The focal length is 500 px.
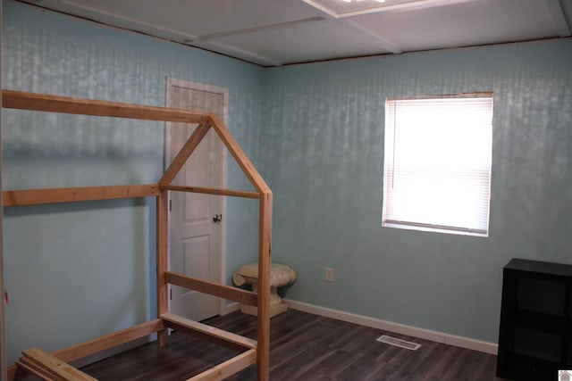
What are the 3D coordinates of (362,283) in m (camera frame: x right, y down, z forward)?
(0.64, 0.77, 4.14)

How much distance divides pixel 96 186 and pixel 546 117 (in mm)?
2962

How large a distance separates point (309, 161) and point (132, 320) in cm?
194

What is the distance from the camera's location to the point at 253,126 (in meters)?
4.51

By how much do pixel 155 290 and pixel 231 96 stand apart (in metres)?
1.72

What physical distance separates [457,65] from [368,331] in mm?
2152

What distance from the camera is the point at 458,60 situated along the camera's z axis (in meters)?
3.62

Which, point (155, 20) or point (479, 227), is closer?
point (155, 20)

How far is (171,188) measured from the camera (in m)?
3.34

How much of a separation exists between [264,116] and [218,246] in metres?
1.27

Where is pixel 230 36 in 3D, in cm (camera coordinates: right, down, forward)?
(-39, -107, 343)

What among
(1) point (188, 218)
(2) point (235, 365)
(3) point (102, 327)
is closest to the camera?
(2) point (235, 365)

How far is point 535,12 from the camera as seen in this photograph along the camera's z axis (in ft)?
9.00

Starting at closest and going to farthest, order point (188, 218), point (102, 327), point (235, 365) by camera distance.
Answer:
point (235, 365) → point (102, 327) → point (188, 218)

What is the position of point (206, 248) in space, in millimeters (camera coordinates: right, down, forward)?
(-656, 482, 4129)

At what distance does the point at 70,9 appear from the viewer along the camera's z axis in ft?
9.39

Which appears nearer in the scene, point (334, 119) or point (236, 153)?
point (236, 153)

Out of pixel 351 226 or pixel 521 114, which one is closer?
pixel 521 114

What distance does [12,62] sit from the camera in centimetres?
273

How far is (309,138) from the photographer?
14.3 feet

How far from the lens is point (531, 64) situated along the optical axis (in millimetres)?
3357

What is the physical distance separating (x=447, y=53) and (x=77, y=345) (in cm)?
316

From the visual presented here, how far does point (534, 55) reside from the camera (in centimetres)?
334
